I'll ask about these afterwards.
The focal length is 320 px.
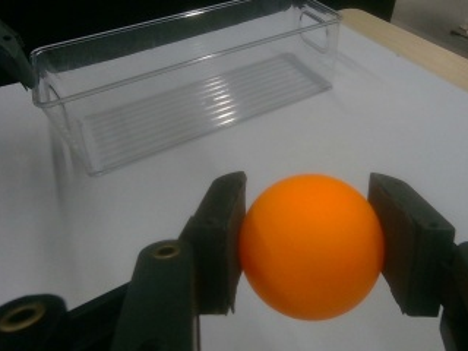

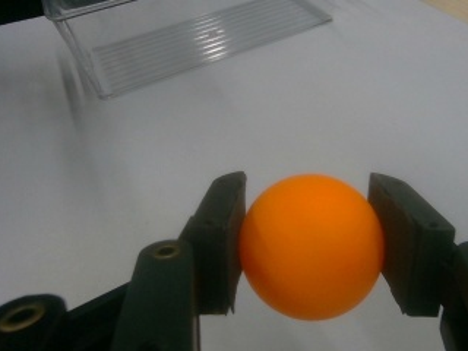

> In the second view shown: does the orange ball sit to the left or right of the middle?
right
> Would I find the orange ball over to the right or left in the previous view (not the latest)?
right
